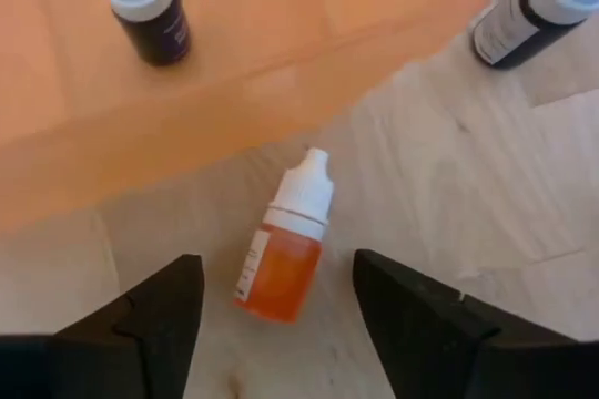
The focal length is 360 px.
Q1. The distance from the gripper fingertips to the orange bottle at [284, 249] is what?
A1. 1.3 cm

